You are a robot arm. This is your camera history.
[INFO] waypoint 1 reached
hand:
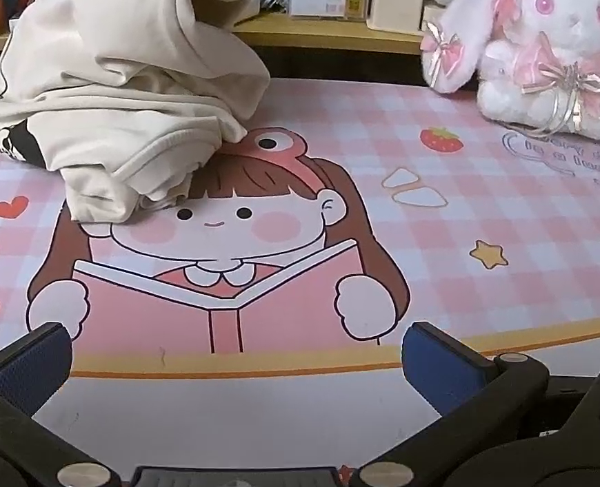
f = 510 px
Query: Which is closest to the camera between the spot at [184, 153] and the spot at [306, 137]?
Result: The spot at [184, 153].
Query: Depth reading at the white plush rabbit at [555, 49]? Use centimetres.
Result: 39.6cm.
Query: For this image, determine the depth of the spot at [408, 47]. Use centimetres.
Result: 49.0cm.
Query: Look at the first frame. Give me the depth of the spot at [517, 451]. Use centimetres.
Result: 6.2cm.
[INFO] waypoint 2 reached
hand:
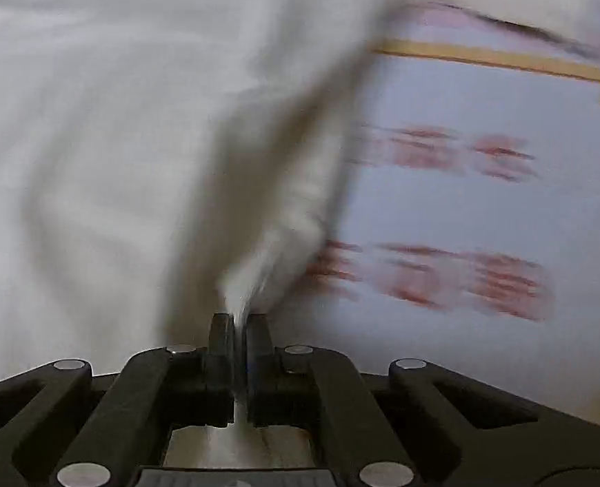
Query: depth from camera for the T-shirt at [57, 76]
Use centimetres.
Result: 23.4cm.
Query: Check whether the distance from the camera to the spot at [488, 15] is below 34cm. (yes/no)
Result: Yes.
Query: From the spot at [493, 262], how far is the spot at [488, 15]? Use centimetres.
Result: 15.3cm.
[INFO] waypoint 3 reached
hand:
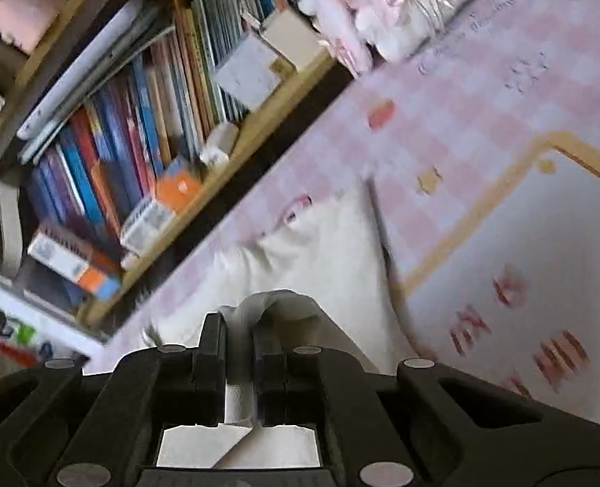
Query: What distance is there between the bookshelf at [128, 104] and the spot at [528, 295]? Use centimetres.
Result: 56.7cm.
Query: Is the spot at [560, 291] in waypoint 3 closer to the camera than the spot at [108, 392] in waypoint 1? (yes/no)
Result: No.
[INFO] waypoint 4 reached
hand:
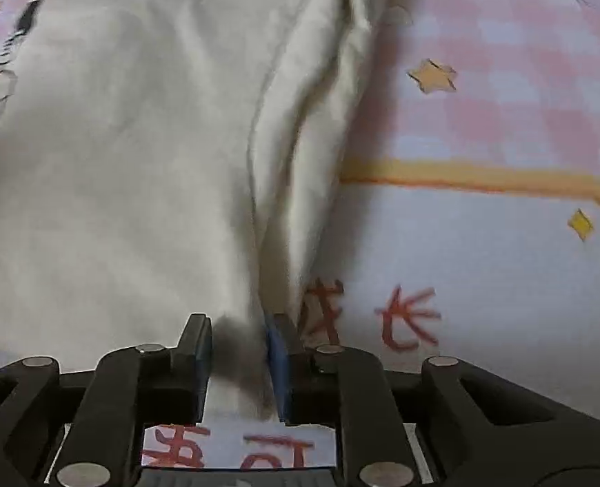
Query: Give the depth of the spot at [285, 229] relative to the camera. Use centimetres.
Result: 18.6cm.
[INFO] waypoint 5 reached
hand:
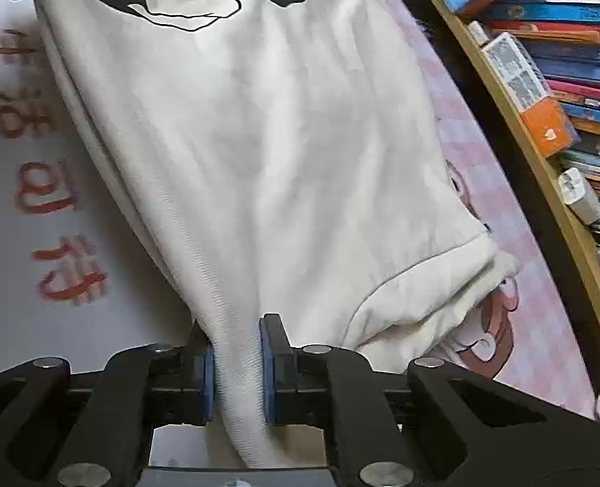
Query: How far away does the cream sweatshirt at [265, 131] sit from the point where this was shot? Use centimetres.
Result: 23.6cm.
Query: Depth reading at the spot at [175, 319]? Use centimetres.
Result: 19.5cm.
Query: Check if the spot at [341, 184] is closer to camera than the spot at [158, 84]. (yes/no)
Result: No.
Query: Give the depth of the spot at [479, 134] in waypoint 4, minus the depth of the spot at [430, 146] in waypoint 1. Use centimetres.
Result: -17.2cm.
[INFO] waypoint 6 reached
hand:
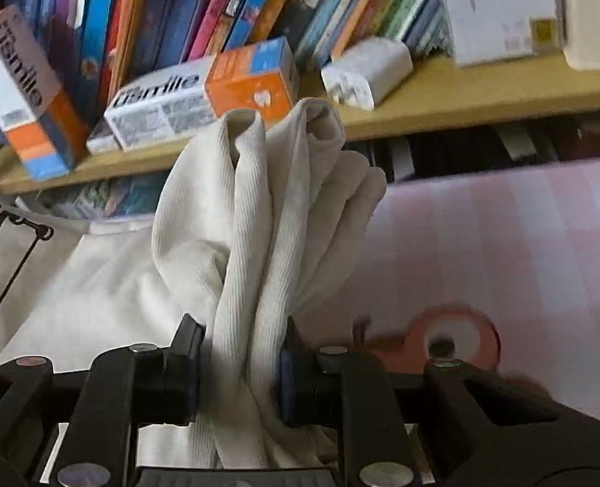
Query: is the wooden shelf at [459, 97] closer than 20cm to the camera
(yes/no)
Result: No.
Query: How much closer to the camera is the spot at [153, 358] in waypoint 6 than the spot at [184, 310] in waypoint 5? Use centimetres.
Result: 10.2cm.
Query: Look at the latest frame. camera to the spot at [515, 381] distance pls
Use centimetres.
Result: 22.5cm.
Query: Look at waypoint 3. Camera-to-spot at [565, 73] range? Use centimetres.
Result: 33.9cm.
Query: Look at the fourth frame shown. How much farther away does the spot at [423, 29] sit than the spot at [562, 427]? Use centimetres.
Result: 21.6cm.
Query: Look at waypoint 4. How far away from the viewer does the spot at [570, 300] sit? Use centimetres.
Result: 18.5cm.
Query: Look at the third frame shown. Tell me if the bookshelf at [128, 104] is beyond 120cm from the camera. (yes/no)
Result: No.
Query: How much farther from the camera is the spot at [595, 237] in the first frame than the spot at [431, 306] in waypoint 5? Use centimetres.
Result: 7.8cm.
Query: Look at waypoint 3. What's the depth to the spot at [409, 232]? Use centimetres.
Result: 39.5cm.
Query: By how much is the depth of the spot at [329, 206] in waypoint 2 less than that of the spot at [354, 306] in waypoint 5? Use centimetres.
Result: 3.5cm.
